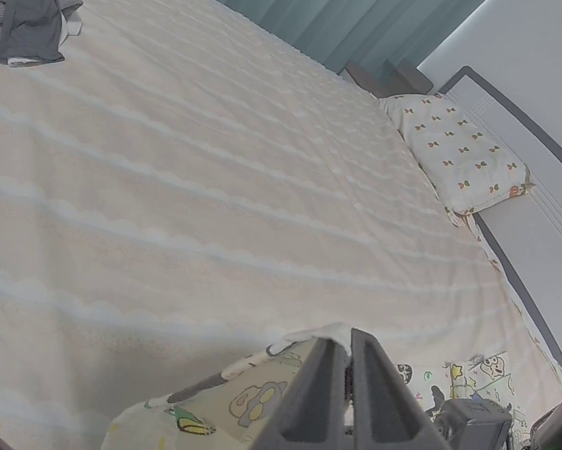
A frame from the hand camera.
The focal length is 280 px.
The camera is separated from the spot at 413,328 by 36.7 centimeters.
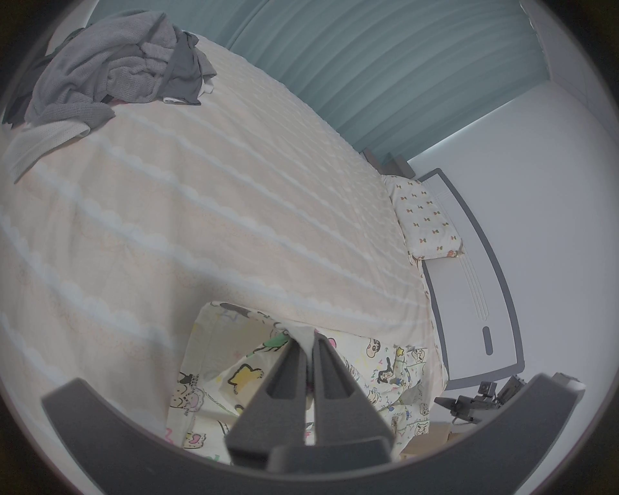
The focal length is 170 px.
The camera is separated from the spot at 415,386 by 29.0 centimeters.
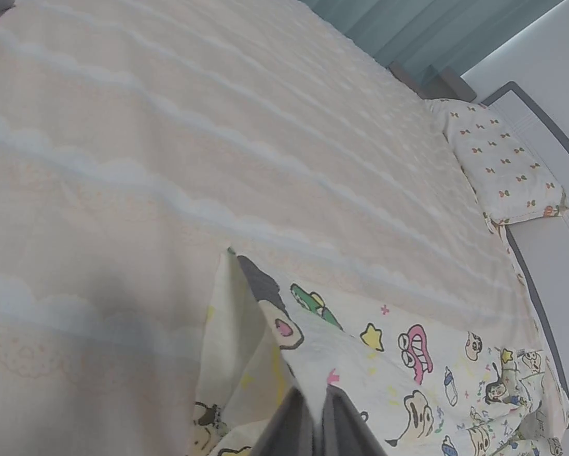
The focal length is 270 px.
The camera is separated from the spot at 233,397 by 10.1 centimeters.
